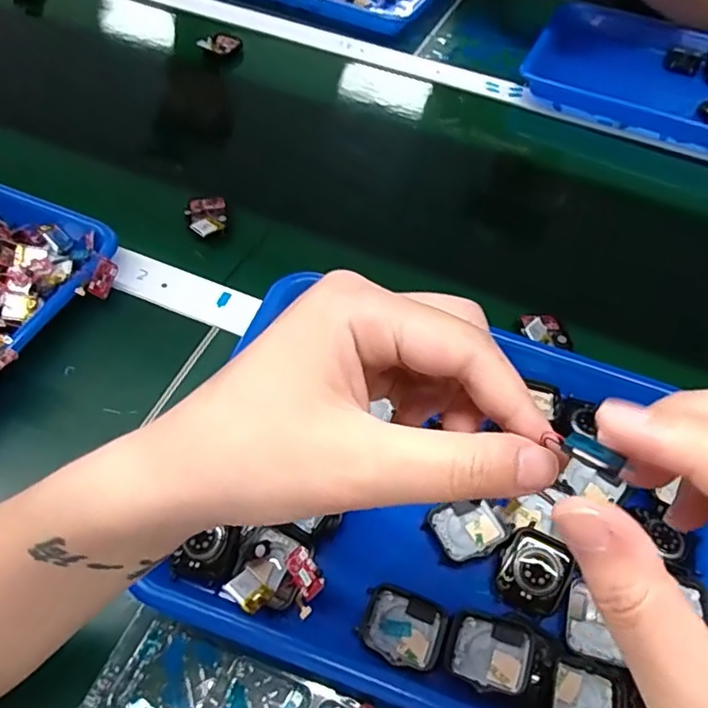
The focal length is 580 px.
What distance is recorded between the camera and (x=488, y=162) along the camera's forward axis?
0.989m

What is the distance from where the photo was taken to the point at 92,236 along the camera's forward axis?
0.449 m

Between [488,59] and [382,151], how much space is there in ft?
0.719

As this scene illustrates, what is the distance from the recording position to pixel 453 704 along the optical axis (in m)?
0.280

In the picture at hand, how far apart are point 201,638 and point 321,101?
2.371ft

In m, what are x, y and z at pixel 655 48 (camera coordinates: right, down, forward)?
(0.382, -0.387, 0.763)

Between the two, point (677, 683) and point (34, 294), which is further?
point (34, 294)

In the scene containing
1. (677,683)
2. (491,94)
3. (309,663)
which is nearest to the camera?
(677,683)

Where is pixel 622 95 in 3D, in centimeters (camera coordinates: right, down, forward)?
(31.3, -30.0, 69.7)

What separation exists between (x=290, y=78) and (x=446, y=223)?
371mm

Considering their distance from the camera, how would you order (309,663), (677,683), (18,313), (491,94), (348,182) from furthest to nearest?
(348,182), (491,94), (18,313), (309,663), (677,683)

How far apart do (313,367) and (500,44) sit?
741 mm

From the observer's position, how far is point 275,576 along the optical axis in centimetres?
31.2

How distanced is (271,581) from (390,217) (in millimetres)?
756

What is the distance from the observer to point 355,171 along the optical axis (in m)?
0.911

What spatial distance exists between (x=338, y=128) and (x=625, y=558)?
82.0cm

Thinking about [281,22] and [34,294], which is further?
[281,22]

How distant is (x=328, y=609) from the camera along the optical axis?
0.307 metres

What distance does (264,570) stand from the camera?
0.312 meters

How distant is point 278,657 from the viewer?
29.0 cm

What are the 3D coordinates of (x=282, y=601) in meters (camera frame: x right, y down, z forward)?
(-0.039, 0.136, 0.308)

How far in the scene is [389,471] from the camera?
143 mm
